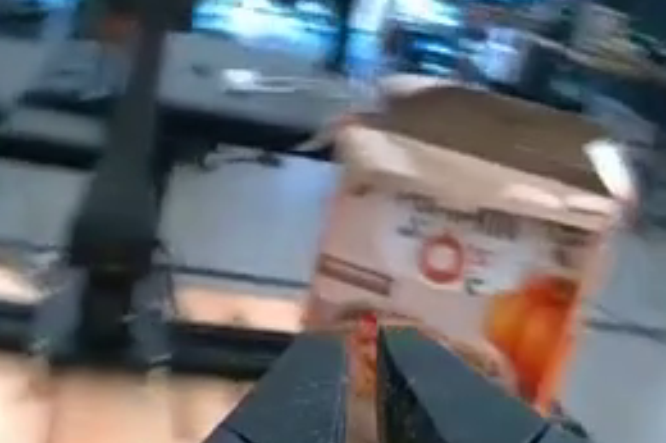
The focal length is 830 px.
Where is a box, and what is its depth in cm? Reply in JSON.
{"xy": [485, 190], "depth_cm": 58.6}
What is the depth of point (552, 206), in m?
0.57
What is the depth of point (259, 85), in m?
1.38
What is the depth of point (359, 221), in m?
0.65
